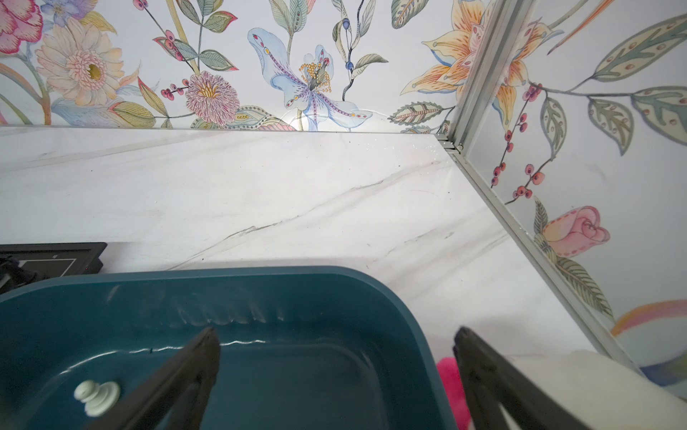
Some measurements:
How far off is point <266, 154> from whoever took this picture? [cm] 36.7
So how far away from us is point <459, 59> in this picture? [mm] 409
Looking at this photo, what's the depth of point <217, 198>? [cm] 29.0
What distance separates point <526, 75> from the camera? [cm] 34.0
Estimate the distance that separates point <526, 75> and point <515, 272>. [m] 0.272
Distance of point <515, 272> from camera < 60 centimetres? Yes.
